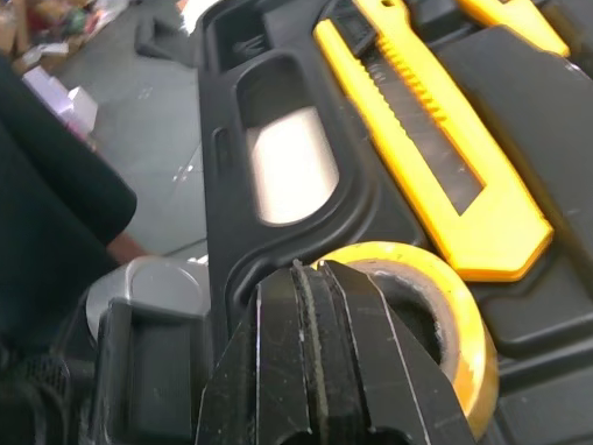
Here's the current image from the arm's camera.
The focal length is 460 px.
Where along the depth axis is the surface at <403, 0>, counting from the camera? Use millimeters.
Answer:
That's 175 millimeters.
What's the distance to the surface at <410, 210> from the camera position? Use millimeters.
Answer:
About 122 millimeters.
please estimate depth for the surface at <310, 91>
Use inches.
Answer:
It's about 6.3 inches away.
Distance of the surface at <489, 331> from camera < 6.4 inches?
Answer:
Yep
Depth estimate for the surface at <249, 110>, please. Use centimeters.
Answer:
17.9 centimeters, roughly.
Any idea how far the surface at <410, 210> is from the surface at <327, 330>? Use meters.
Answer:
Best guess: 0.063 meters.
